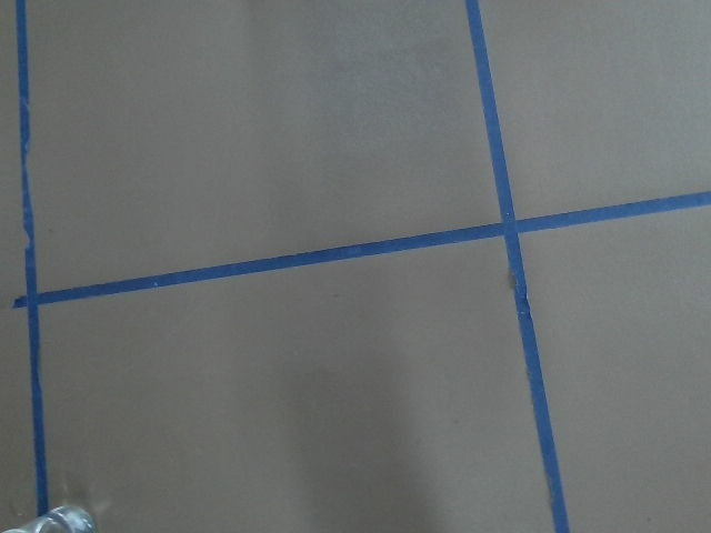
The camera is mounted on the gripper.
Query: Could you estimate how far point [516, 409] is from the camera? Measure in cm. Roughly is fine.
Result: 38 cm.
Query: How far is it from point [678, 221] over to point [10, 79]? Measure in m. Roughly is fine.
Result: 0.58 m.
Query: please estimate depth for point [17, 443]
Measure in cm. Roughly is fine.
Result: 43 cm.
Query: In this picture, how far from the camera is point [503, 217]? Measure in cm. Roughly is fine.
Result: 40 cm.
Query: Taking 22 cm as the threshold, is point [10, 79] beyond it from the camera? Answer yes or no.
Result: Yes.
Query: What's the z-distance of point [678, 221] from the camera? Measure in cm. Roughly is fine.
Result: 38 cm.
